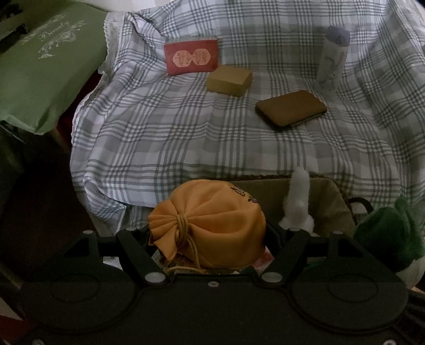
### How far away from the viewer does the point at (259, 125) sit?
around 35.0 centimeters

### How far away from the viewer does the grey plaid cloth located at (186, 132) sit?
around 34.6 centimeters

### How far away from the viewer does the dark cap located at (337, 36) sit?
around 29.3 centimeters

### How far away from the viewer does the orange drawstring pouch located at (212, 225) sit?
around 10.9 centimeters

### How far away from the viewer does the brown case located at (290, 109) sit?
around 35.1 centimeters

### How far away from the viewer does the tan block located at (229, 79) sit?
around 40.4 centimeters

